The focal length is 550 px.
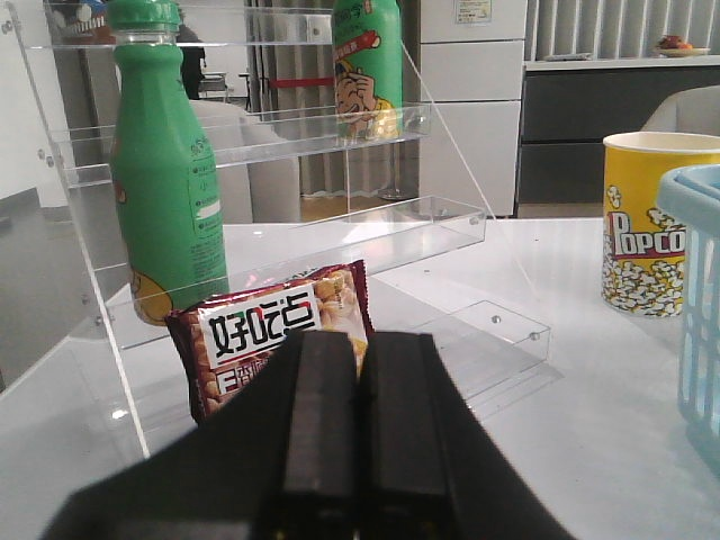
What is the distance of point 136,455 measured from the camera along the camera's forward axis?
41.0 centimetres

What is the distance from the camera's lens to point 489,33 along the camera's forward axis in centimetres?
318.1

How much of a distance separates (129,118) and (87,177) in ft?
0.239

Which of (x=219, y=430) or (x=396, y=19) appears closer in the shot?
(x=219, y=430)

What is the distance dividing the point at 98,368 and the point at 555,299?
1.596ft

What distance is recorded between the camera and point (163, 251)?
1.182 ft

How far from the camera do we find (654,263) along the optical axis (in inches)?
21.97

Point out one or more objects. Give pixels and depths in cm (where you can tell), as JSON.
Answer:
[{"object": "white cabinet", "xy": [473, 101]}, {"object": "pale upholstered chair", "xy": [686, 113], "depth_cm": 159.1}]

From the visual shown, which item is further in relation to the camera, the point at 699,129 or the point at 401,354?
the point at 699,129

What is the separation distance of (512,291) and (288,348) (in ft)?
1.933

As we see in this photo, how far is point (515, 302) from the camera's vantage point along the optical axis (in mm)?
632

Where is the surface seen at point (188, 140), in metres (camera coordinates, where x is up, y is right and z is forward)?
(0.067, -0.110, 0.352)

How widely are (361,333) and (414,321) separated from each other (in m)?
0.204

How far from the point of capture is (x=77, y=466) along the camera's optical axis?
401 mm

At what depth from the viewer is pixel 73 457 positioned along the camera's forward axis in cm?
41.1

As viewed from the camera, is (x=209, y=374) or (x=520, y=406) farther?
(x=520, y=406)

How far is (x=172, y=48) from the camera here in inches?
13.48

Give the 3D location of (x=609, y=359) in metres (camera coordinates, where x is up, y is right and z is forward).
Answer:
(-0.105, 0.228, 0.510)
